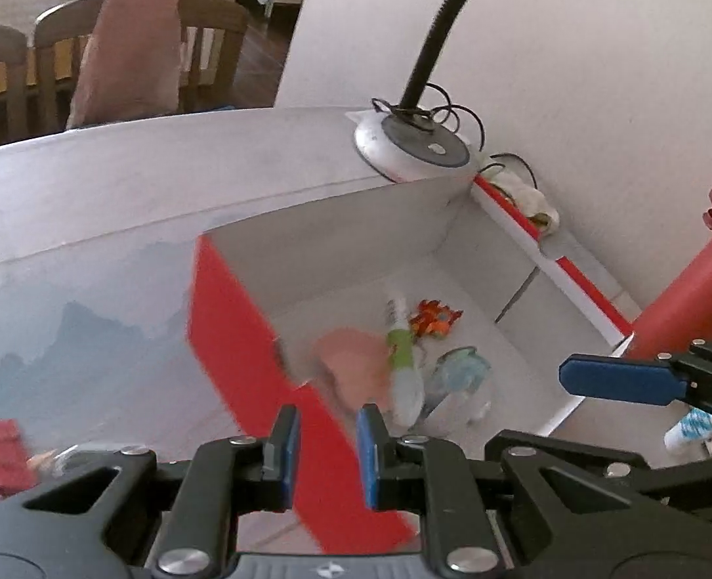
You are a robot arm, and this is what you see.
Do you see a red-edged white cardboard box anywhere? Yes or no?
Yes.

